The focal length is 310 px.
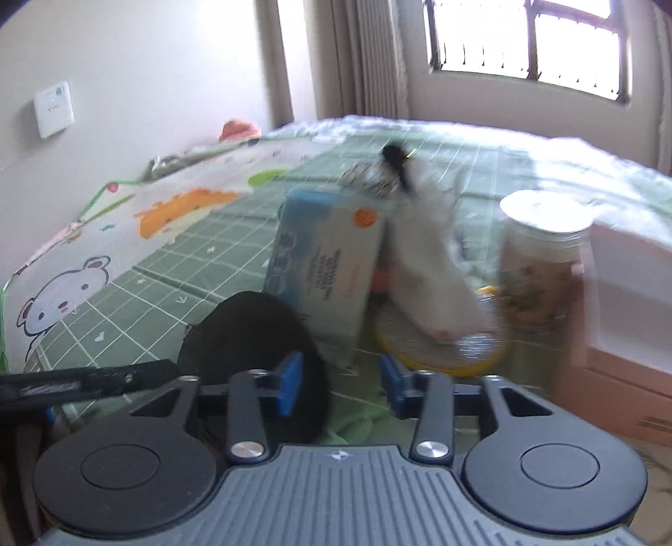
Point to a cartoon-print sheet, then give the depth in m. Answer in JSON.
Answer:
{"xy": [83, 269], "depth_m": 0.408}

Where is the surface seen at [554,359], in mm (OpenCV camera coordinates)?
(173, 62, 204)

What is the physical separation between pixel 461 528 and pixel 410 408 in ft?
0.172

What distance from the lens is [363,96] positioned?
6.231 ft

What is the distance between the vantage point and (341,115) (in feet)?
6.684

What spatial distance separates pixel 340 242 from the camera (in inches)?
9.27

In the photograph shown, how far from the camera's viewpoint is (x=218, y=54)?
106.5cm

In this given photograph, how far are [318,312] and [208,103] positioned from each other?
4.379 ft

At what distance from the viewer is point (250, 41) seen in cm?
117.6

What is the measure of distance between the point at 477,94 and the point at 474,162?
4.886ft

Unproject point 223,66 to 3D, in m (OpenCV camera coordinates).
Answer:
(-0.536, -0.996, 1.114)

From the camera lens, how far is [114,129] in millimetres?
820

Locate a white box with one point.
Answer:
(630, 302)

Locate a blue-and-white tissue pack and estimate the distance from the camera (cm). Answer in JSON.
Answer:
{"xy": [327, 269], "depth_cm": 23.8}

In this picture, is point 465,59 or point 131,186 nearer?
point 131,186

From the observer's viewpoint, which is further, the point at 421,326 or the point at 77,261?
the point at 77,261

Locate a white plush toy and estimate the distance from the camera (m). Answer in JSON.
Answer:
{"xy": [429, 272], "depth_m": 0.231}

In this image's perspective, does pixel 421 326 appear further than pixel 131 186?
No

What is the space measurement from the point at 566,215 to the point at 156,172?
118.1cm

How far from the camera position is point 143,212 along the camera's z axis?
60.0cm

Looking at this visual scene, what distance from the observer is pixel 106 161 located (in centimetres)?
83.6

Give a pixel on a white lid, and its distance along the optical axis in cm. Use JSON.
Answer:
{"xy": [546, 211], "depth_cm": 21.0}
